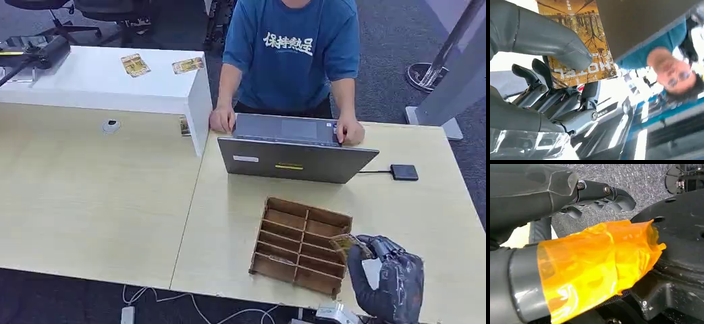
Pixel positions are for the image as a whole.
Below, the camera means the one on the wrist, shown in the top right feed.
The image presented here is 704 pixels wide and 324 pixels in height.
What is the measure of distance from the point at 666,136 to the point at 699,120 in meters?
0.746

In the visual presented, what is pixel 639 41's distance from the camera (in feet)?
1.014

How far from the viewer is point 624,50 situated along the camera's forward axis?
323 mm

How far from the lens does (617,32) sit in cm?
33.2

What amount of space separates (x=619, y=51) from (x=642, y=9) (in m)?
0.098

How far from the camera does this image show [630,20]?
1.060 feet

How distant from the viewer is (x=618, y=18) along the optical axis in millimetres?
334

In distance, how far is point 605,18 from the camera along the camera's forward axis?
34.6cm

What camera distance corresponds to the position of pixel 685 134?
313.9 cm

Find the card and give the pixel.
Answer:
(593,36)

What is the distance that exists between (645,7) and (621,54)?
10.8 cm

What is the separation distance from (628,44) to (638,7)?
8.1 cm

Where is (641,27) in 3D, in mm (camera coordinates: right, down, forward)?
(92, -110, 312)

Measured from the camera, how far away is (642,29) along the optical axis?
30.9 centimetres

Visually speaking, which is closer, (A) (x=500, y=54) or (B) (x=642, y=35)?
(B) (x=642, y=35)

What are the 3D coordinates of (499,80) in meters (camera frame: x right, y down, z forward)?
(-1.622, 0.008, 2.308)
